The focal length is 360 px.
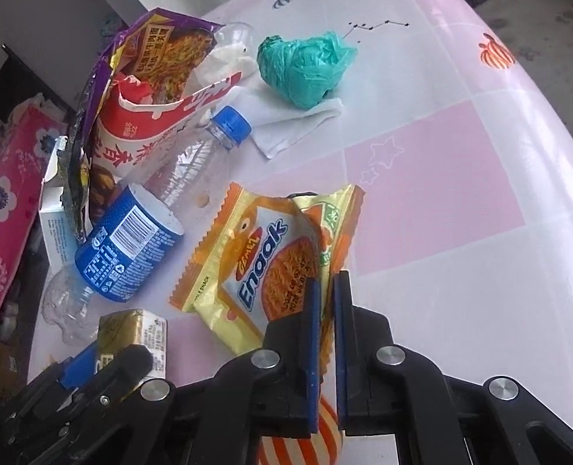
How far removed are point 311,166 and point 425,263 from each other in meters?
0.11

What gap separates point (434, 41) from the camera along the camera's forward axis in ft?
0.78

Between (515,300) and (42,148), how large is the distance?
8.050ft

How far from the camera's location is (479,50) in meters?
0.21

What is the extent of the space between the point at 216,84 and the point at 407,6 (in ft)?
0.66

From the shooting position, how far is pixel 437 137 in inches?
7.85

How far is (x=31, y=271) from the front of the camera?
5.755ft

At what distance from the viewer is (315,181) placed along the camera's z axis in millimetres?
238

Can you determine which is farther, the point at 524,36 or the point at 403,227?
the point at 524,36

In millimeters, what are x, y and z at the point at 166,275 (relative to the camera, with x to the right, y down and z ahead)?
(-95, 35, 274)

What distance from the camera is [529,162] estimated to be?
6.28 inches

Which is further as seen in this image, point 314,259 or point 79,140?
point 79,140

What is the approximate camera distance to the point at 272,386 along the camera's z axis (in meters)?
0.08

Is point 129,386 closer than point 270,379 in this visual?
No

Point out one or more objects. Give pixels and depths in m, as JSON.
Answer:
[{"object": "table", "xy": [497, 144], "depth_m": 0.174}, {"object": "Enaak wrapper", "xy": [264, 260], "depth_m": 0.153}]

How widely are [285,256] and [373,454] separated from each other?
4.03 inches

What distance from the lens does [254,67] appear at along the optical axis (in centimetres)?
35.9

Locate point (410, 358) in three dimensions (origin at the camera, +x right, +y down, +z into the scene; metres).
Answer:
(0.028, 0.030, 0.077)
